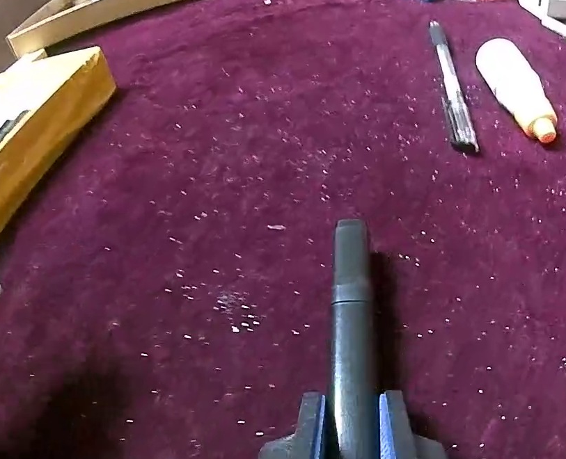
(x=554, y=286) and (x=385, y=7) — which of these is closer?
(x=554, y=286)

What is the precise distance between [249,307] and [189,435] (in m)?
0.054

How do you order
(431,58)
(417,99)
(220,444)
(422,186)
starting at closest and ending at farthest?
(220,444), (422,186), (417,99), (431,58)

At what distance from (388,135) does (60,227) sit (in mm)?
191

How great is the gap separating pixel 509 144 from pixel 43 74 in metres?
0.382

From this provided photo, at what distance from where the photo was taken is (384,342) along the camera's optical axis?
14.3 cm

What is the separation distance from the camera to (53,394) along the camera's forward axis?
159 mm

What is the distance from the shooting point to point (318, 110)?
0.801ft

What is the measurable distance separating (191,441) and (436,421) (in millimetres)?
84

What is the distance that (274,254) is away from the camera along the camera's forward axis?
180mm

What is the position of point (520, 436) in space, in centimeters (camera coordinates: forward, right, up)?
(10.9, 7.5, -6.4)

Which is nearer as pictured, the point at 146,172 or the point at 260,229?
the point at 260,229

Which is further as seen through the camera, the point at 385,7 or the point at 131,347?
the point at 385,7

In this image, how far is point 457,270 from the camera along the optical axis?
15.6 cm

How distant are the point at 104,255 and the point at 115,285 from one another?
0.023 m

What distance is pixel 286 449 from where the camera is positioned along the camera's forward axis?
0.093 metres

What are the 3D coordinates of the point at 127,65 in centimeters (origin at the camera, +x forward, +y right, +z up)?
(36.7, -14.9, 15.7)

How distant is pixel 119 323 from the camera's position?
0.574ft

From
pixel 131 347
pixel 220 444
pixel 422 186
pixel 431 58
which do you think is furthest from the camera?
pixel 431 58

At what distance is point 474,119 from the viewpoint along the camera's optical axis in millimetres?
214

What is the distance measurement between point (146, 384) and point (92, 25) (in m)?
0.491

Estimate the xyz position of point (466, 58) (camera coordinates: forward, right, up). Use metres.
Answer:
(0.259, 0.119, 0.122)

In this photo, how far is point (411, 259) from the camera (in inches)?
6.46
